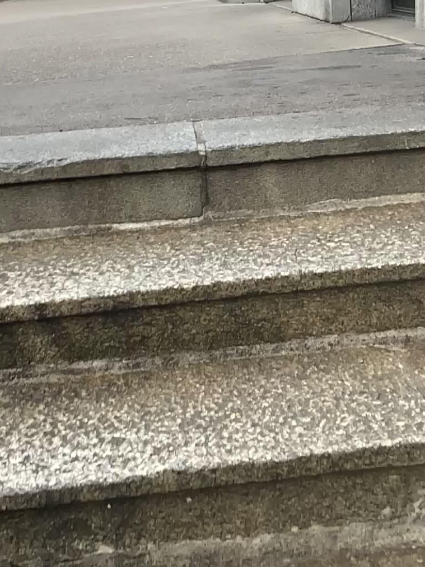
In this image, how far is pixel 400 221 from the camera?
72.8 inches

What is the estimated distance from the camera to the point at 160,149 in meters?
1.90

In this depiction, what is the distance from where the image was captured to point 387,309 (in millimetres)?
1685

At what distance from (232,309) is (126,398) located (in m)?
0.26

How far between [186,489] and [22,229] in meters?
0.70

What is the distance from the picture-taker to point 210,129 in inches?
79.1

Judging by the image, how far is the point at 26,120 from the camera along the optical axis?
2366 millimetres

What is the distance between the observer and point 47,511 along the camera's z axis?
1.43 metres

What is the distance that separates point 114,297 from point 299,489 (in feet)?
1.59

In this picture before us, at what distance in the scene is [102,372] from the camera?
1663 mm

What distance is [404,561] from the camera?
1.42m

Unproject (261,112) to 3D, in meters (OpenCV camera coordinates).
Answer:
(0.12, -0.42, 2.17)

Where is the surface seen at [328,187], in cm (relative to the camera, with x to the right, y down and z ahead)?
(26, -21, 196)

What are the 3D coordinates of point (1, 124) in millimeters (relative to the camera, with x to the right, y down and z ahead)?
(-554, -415, 2333)

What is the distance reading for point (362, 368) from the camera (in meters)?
1.61
